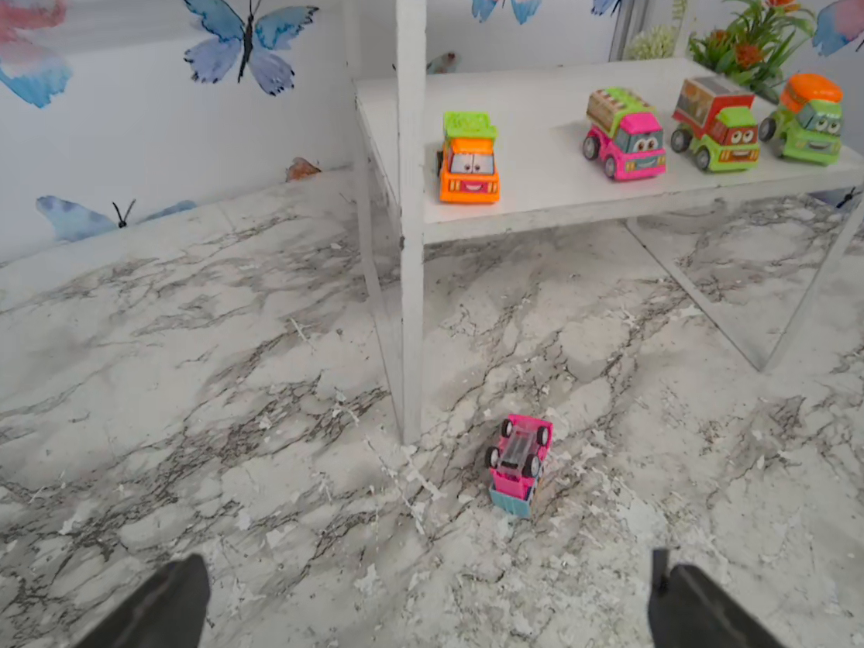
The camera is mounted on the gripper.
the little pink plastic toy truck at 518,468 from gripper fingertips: 0.227 metres
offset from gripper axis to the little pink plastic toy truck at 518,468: right 0.056 metres / down 0.142 metres
